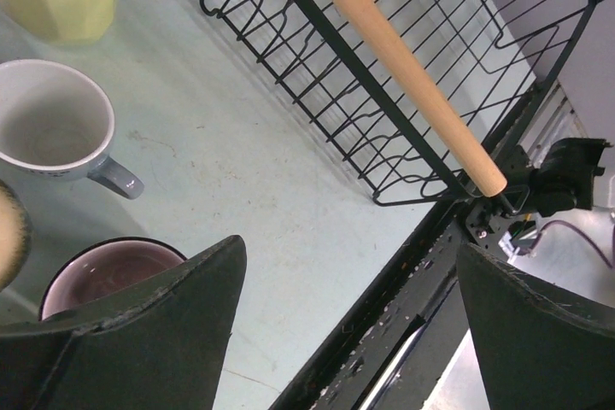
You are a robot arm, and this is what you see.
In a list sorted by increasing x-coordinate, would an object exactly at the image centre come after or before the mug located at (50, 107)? After
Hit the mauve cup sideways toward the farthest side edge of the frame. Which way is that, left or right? Right
